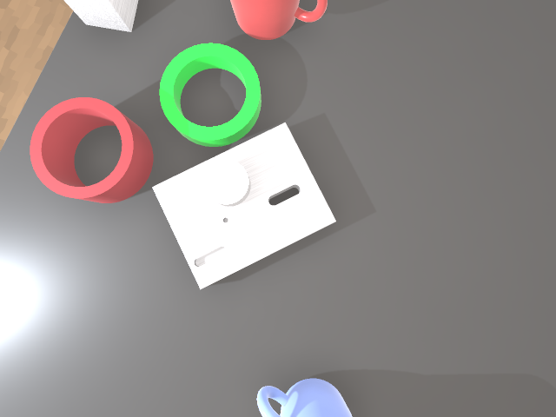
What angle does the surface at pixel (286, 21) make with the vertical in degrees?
5 deg

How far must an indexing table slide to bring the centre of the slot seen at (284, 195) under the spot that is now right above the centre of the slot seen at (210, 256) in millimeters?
97 millimetres

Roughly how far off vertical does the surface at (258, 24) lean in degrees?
5 deg

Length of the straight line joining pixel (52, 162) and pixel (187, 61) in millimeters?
168 millimetres

